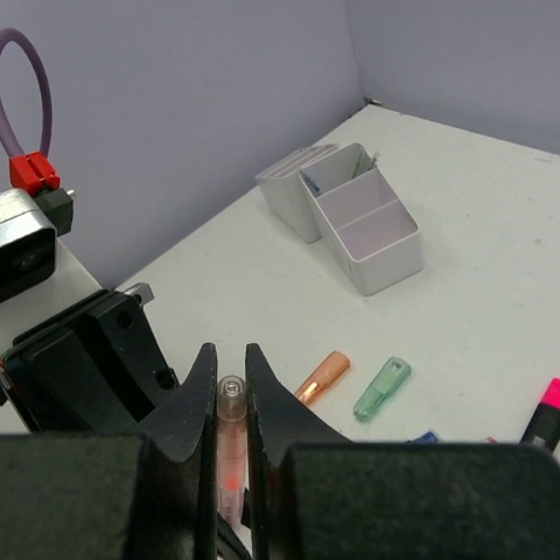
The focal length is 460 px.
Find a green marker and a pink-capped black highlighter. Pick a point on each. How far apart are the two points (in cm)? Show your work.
Green marker: pixel (397, 370), depth ~ 51.5 cm
Pink-capped black highlighter: pixel (552, 414), depth ~ 42.4 cm
Gap across the image ~ 11.8 cm
Depth gap = 51.5 - 42.4 = 9.1 cm
Distance = sqrt(gap across the image**2 + depth gap**2) = sqrt(11.8**2 + 9.1**2) = 14.9 cm
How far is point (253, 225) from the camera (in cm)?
80.9
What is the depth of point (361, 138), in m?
0.868
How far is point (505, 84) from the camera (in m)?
0.691
